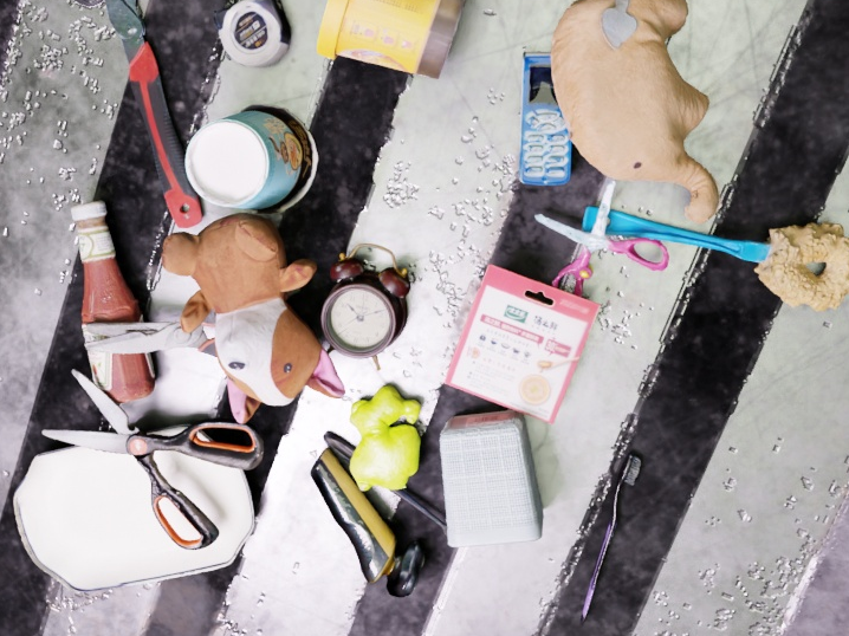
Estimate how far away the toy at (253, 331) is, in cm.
102.8
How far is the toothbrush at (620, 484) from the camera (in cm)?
108.0
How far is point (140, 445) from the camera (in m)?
1.088
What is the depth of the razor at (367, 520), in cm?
110.7
